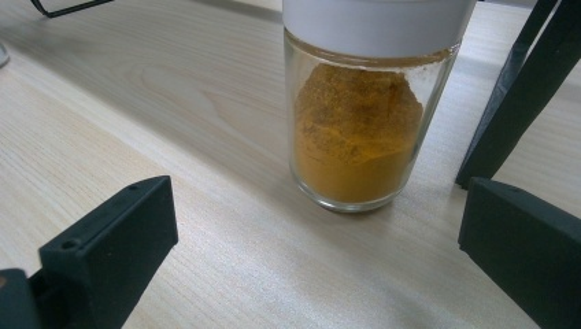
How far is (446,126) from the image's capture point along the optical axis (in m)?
0.223

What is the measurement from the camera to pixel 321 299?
13.5cm

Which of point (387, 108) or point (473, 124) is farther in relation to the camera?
point (473, 124)

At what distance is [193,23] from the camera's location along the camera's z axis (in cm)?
37.6

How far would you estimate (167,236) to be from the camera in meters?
0.088

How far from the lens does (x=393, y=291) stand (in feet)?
0.452

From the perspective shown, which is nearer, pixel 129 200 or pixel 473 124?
pixel 129 200

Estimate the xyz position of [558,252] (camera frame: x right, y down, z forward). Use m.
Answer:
(0.057, 0.019, 0.063)

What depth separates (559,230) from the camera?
0.062 m

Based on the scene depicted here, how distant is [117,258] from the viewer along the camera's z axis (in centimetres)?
6.7

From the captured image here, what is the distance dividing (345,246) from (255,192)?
6.2 cm

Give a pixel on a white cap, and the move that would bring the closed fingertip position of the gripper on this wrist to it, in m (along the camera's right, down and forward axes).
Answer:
[377, 25], offset (0.020, -0.053, -0.014)

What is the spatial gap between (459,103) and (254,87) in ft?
0.572

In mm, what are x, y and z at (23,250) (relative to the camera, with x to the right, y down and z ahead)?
(-139, 45, 155)

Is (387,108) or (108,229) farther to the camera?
(387,108)

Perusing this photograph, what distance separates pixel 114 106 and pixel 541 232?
28.1cm

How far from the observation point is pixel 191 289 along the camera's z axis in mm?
139

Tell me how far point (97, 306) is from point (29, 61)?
1.202 feet
